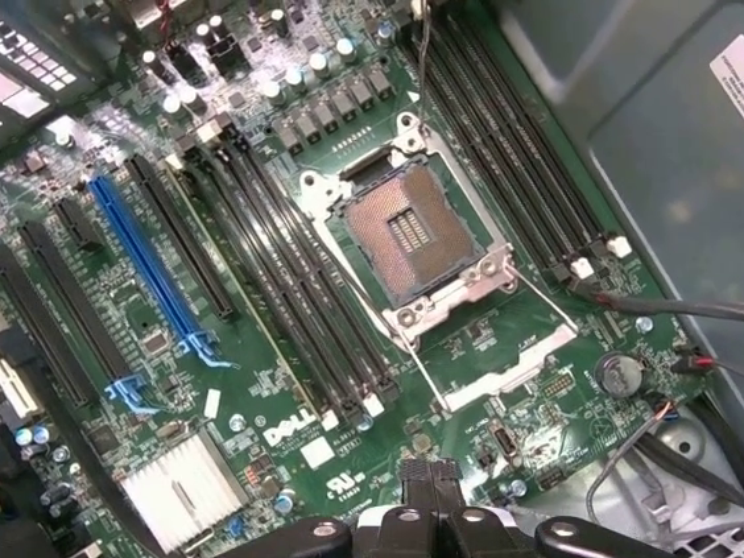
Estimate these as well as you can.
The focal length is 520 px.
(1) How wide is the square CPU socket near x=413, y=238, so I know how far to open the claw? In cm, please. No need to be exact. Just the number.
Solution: 5
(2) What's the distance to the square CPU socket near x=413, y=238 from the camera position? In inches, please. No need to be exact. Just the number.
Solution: 10
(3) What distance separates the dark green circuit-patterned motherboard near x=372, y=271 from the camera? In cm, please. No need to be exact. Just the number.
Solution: 25
